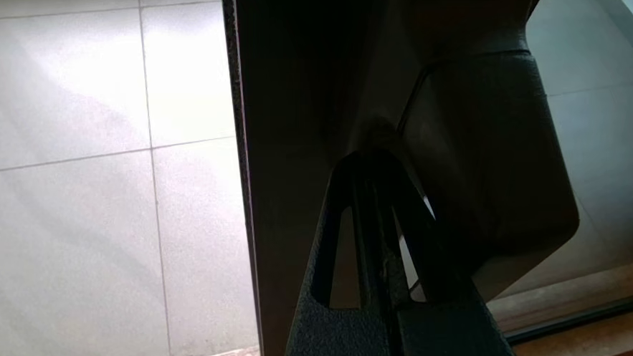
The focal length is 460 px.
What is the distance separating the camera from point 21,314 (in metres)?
1.190

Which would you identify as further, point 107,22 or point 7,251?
point 107,22

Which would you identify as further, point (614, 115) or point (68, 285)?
point (614, 115)

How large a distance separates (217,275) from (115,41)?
3.048 ft

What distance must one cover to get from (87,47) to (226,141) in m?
0.602

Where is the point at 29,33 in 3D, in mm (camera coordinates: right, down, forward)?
(-990, -500, 1621)

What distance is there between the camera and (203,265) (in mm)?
1330

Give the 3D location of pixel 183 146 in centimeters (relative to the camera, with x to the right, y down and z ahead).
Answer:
(-42.6, -10.1, 150.4)

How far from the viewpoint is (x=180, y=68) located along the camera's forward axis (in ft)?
5.399

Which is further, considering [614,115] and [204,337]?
[614,115]

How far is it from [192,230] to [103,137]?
0.429 metres

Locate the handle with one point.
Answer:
[489, 164]

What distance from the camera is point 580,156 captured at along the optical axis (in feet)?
5.242

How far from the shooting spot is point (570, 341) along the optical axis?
4.230ft

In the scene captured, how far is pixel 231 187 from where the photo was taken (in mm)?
1460

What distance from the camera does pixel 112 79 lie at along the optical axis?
5.189 feet

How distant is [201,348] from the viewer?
1.222m

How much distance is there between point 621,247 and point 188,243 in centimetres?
140.8
